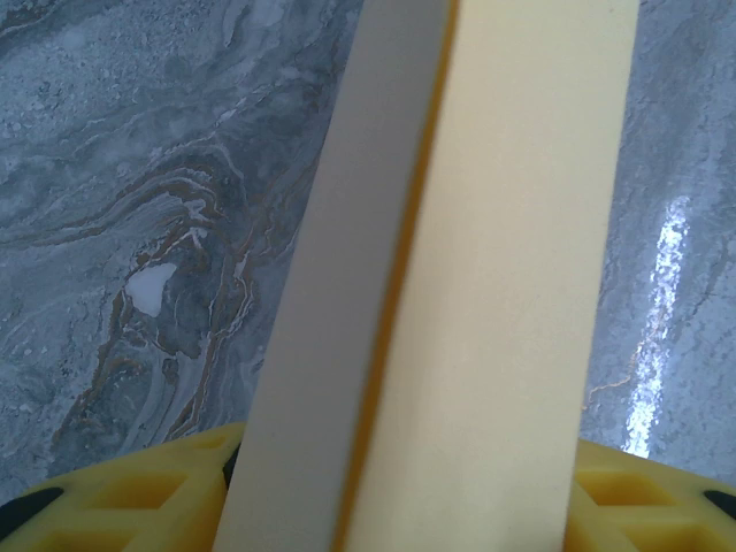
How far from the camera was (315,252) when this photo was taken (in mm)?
62

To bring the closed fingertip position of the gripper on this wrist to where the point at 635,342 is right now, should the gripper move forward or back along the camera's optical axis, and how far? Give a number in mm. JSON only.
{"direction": "forward", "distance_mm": 60}

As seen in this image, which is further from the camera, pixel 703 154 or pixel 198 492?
pixel 703 154

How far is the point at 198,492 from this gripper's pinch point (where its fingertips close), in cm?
4.0

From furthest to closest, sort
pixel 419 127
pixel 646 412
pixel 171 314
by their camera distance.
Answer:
pixel 171 314
pixel 646 412
pixel 419 127

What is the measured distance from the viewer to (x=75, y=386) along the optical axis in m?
0.17

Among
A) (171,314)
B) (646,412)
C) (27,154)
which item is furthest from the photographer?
(27,154)

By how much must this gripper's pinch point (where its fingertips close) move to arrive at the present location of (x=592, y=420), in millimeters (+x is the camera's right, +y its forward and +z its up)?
(72, 56, -13)

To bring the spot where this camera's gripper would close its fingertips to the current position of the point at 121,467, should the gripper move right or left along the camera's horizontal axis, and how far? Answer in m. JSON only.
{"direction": "left", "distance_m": 0.041}

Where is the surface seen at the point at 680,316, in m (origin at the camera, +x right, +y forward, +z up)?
(0.105, 0.153, -0.014)

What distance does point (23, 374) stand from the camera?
173 millimetres

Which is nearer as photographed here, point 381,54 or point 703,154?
point 381,54

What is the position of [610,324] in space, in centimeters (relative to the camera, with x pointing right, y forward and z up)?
(8.2, 15.5, -1.7)

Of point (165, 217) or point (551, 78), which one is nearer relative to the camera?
point (551, 78)

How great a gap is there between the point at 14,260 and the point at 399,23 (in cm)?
19.6

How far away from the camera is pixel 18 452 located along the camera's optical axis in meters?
0.17

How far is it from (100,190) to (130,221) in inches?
0.82

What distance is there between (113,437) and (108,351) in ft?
0.10

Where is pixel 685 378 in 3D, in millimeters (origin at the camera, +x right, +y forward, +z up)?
(104, 149, -34)

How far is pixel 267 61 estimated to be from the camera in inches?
7.55

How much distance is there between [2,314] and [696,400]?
0.26 m

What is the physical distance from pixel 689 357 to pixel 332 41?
0.596 feet

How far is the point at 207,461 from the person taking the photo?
0.234ft

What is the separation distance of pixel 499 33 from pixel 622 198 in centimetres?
12.8

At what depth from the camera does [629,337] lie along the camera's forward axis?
15.3 cm

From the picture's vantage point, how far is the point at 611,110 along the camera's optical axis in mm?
63

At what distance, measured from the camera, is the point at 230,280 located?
0.17m
